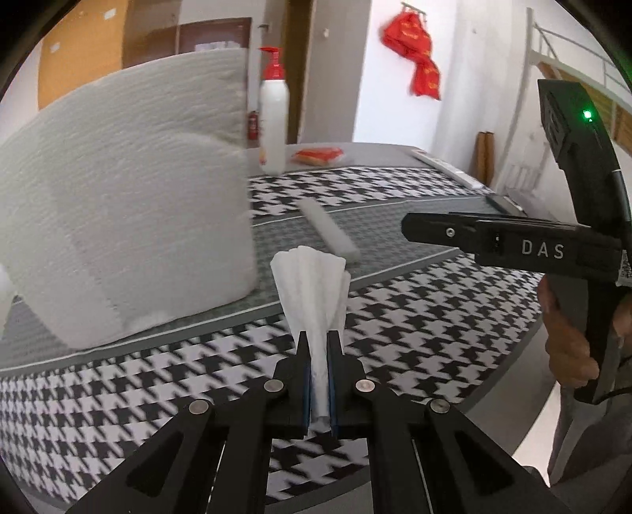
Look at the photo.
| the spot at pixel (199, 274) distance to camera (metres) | 0.13 |
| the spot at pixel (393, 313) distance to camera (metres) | 0.17 |
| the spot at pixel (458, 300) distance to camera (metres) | 0.19 |
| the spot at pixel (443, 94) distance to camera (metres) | 1.19 |
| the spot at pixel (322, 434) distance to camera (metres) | 0.11 |
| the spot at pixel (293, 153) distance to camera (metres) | 0.41 |
